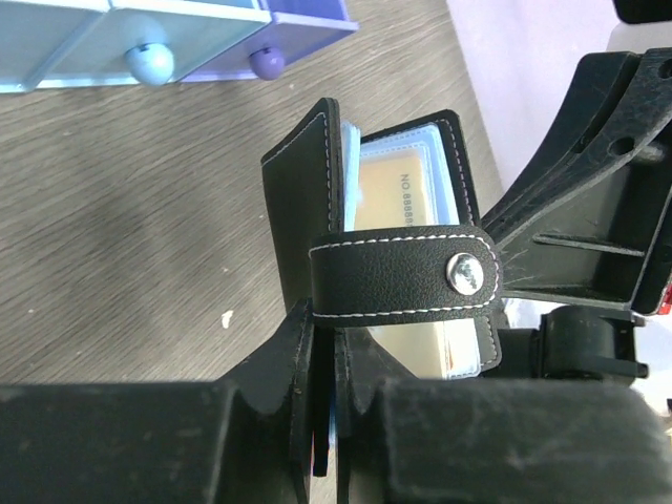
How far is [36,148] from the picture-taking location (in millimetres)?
187

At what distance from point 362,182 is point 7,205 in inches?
5.53

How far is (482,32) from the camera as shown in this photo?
596 mm

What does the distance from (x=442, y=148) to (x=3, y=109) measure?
0.174 metres

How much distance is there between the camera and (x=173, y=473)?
0.101 feet

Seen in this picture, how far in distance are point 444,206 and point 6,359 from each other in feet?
0.573

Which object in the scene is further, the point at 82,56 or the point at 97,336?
the point at 97,336

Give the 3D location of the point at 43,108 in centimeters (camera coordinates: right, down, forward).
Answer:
(-12.5, -6.1, 19.1)

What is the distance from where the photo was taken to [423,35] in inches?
20.17

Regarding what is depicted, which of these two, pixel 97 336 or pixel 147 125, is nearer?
pixel 97 336

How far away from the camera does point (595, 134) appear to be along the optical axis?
0.183 m

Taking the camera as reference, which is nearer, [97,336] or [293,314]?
[293,314]

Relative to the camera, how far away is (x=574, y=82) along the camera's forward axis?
0.198 m

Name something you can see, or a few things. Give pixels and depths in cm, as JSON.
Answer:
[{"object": "pale card", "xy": [399, 189], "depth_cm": 16.7}, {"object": "snap strap", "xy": [399, 275], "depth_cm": 10.1}]

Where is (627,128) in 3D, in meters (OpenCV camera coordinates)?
(0.109, -0.046, 0.170)

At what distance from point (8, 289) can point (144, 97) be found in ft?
0.371

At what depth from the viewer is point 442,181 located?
16.5 cm

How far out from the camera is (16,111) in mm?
183
